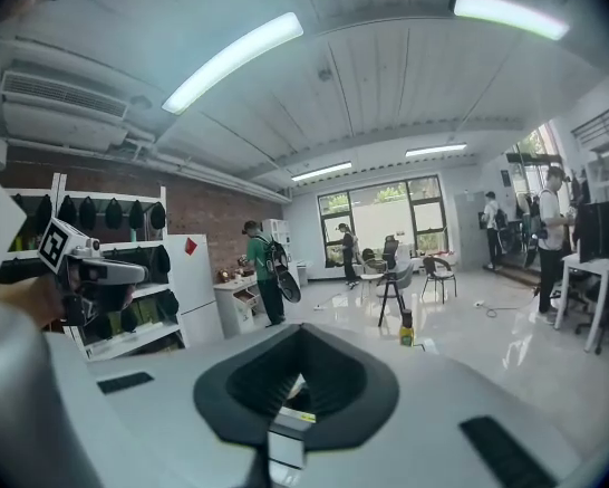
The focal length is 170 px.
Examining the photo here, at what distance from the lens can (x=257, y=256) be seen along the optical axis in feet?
7.18

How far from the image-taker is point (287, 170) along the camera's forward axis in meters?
3.60

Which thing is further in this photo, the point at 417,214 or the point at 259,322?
the point at 417,214

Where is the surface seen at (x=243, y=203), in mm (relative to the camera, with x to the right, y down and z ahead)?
(-1348, -894, 3559)

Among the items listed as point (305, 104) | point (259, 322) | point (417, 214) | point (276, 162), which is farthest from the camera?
point (417, 214)

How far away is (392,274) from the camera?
2340mm

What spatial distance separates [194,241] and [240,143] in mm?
1691

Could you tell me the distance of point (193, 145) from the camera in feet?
6.74

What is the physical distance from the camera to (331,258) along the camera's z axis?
15.979ft

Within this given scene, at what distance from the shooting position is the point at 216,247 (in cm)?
277.4

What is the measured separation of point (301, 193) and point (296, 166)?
136.1 centimetres

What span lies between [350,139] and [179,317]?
3.44m

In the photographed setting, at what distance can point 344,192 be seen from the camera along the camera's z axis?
15.353ft

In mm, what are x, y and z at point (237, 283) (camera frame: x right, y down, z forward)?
(-1124, 654, 2660)

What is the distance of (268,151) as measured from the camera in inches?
107.61

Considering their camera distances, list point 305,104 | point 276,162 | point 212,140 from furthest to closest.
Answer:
point 276,162
point 212,140
point 305,104

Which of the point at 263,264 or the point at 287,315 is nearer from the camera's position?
the point at 263,264

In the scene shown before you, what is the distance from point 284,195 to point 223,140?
2.88m

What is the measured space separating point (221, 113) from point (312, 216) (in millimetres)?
3541

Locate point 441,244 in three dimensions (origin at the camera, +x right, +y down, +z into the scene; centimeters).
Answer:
(365.6, 0.4, 381.5)

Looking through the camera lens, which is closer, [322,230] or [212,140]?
[212,140]

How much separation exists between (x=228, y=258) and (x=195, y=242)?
50.21 inches

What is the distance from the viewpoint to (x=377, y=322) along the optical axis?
2.13 meters
